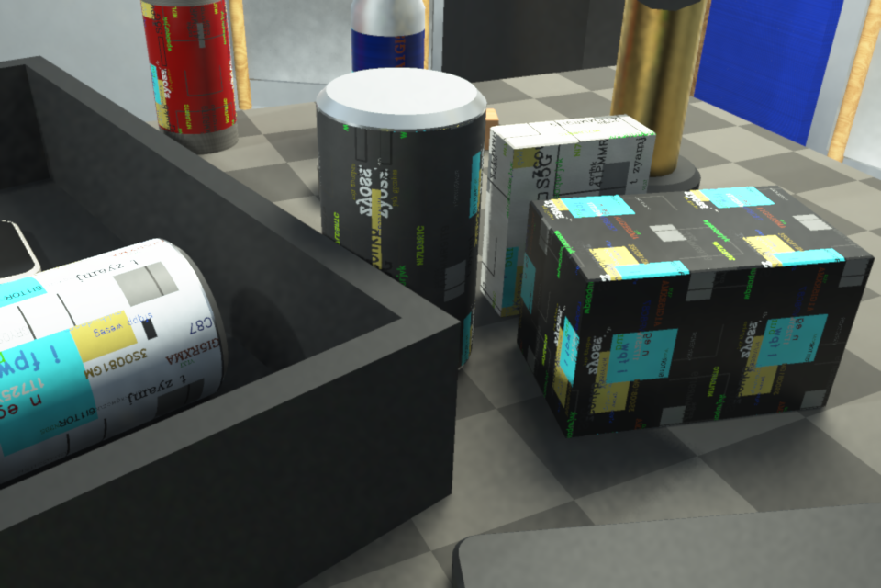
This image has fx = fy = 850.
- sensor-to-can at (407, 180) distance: 312mm
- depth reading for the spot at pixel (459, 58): 1857mm
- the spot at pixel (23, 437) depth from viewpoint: 280mm
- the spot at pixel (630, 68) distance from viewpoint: 461mm
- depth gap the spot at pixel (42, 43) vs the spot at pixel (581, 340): 2545mm
